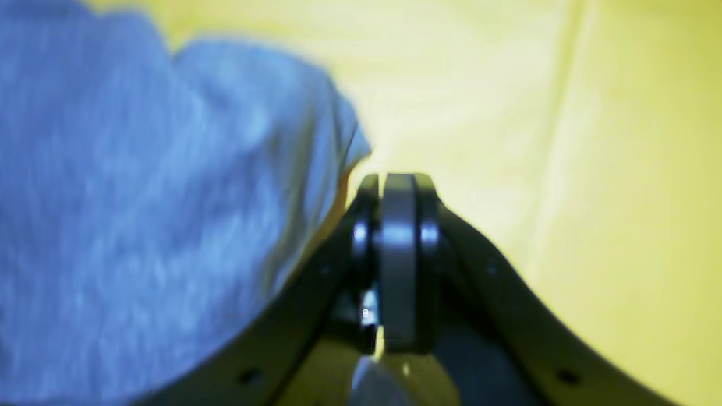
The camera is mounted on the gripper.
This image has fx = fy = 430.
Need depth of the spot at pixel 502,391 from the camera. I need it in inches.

about 2.5 inches

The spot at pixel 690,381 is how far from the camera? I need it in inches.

about 8.6 inches

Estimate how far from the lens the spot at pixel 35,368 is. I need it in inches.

about 6.9 inches

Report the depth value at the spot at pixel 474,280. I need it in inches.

about 3.0 inches

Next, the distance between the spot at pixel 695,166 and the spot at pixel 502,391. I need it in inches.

about 11.4 inches

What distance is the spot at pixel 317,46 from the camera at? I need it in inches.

about 10.5 inches

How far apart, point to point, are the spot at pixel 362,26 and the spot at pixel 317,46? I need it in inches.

about 1.3 inches

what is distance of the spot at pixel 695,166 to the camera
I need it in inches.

about 10.4 inches

